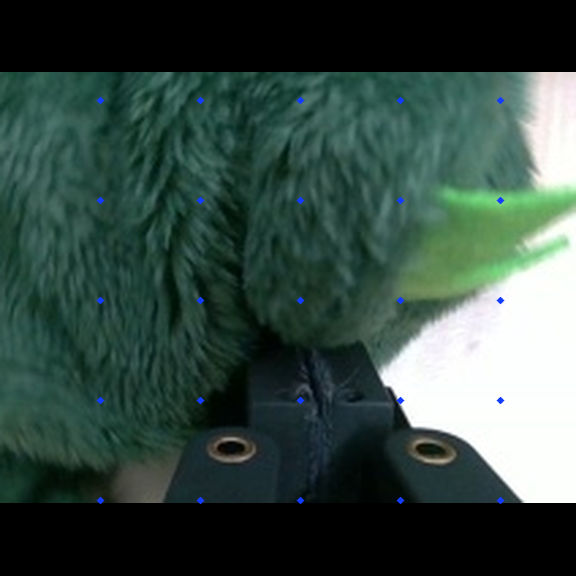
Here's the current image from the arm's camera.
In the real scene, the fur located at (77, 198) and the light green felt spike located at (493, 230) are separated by 5.7 centimetres, point to point.
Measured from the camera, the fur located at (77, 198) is 7.5 centimetres away.
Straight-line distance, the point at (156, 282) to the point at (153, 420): 2.1 centimetres.
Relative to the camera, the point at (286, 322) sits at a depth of 8.4 centimetres.
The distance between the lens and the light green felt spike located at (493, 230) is 8.5 centimetres.
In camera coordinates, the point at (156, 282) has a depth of 7.8 centimetres.
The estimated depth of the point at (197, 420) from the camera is 8.5 centimetres.
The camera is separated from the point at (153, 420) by 8.3 centimetres.
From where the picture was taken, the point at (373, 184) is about 7.4 centimetres away.
